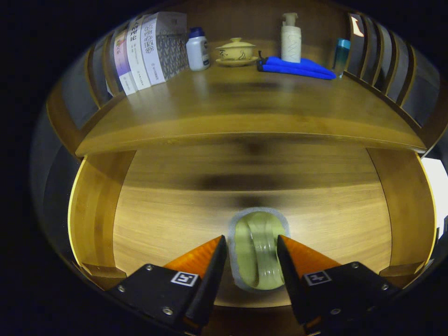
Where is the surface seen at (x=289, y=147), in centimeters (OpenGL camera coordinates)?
(10.9, 4.1, -23.9)

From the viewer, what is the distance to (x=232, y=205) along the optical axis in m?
0.19

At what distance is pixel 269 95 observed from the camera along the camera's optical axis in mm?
144

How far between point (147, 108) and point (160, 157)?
0.388 feet

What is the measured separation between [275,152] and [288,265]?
196 mm

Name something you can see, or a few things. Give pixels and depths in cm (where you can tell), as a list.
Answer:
- white pump bottle (290, 40)
- folded blue cloth (297, 69): 18.5 cm
- blue cap (196, 31)
- pale green arched handle (259, 250): 12.3 cm
- teal container (342, 53)
- countertop (246, 117): 12.3 cm

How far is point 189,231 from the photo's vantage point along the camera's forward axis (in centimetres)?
18.1

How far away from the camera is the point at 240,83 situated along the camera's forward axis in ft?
0.57

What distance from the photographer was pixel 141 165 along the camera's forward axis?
263mm

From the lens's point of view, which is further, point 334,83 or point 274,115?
point 334,83

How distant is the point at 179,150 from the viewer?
27.0cm

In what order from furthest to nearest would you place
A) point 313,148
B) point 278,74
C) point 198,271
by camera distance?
1. point 313,148
2. point 278,74
3. point 198,271

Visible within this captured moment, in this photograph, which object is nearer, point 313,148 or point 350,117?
point 350,117

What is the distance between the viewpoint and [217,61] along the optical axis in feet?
0.78

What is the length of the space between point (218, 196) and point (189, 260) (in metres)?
0.12

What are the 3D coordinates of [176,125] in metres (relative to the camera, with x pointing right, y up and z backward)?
(-0.045, 0.045, -0.132)

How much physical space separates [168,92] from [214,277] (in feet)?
0.84

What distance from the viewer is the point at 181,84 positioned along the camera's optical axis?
20.7 cm
